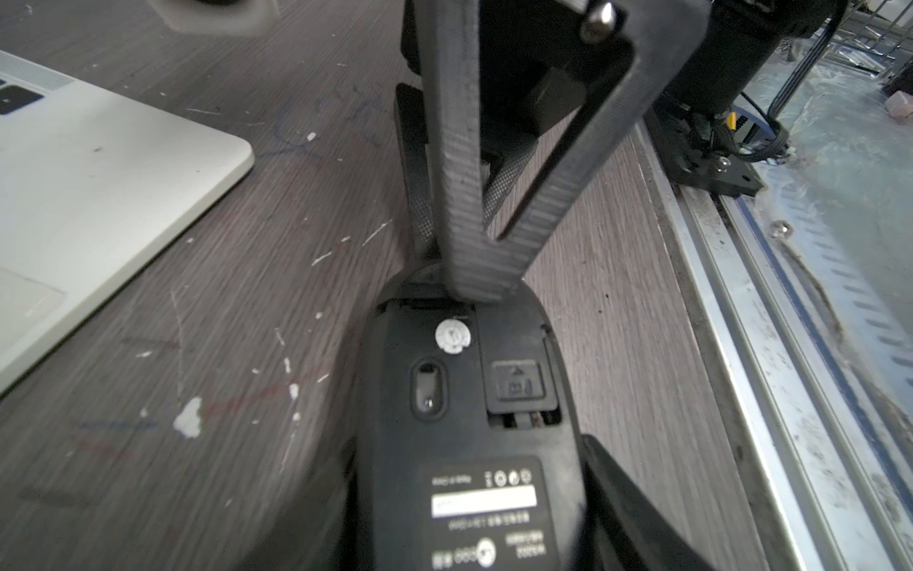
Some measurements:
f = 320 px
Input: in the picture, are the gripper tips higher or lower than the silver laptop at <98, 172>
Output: In the picture, the gripper tips appear lower than the silver laptop at <98, 172>.
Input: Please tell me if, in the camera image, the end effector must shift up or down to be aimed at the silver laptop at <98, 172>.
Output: Up, in its own frame.
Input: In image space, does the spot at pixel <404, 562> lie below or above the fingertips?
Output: In the picture, the spot at pixel <404, 562> is below the fingertips.
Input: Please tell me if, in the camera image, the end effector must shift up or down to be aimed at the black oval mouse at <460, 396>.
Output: Up, in its own frame.
